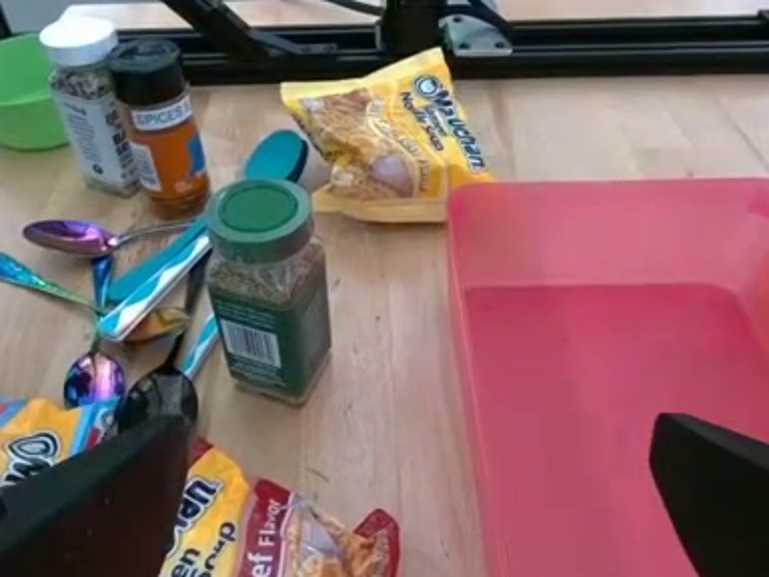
To center the small bottle at (79, 41) on the tool axis, the gripper moves 0.177 m to the left and 0.081 m up.
In the tool frame, the up-or-down offset from the tool line to the snack at (381, 123) is 0.032 m up.
The sideways correction needed to align the end effector with the red tray at (657, 297) is 0.165 m to the right.
Measured at the fingertips, my distance to the green-lidded jar at (265, 281) is 0.177 m.
